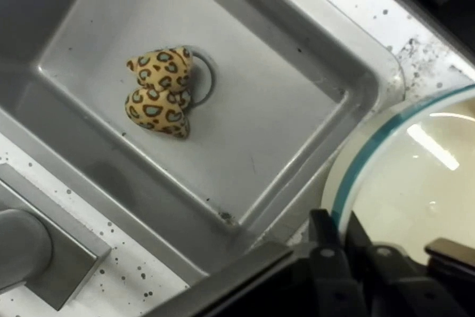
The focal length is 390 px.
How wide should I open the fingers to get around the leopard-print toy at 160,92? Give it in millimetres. 41
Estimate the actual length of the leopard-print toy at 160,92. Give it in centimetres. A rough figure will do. 6
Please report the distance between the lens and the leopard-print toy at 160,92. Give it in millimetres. 287
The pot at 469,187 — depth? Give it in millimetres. 203
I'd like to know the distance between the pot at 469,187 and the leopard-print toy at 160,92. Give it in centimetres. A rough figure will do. 21
